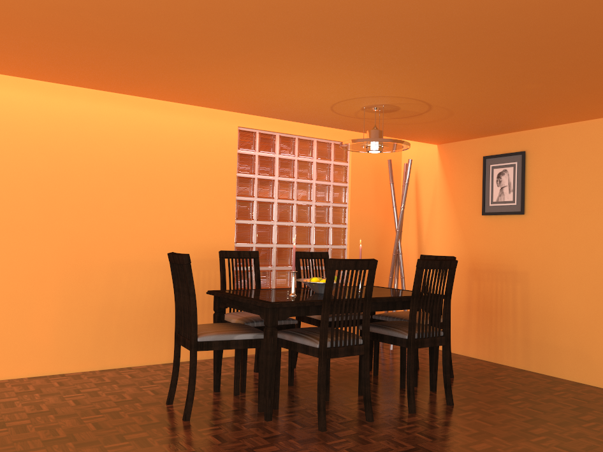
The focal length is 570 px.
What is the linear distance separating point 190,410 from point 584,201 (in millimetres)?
2797

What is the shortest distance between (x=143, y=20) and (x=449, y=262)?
1927mm

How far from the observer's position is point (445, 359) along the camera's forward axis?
312 cm

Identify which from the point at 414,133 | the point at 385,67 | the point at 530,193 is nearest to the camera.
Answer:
the point at 385,67

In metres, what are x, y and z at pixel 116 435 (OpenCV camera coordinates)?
(-0.81, 0.92, 2.47)

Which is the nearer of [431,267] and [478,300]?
[431,267]

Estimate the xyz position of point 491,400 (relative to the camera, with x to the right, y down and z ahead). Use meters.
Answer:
(1.08, 0.99, 3.23)

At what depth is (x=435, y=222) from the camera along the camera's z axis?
4.78m

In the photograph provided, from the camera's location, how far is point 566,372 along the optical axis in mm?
3782

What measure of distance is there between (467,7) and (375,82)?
0.98 m

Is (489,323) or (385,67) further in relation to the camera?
(489,323)

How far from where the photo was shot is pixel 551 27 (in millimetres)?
2155

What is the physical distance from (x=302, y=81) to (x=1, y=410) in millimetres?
2244

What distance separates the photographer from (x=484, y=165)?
436 cm

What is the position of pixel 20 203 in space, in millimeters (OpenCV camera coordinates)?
(-1697, -137, 3389)

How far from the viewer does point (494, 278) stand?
4278 mm

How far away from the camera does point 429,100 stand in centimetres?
330

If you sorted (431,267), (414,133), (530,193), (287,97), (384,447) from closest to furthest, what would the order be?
(384,447) < (431,267) < (287,97) < (530,193) < (414,133)

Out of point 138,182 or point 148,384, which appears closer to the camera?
point 148,384

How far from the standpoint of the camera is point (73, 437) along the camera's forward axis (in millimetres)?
2438

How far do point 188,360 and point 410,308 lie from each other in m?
1.77

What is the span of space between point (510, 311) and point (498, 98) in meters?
1.68

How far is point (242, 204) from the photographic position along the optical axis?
13.9 ft
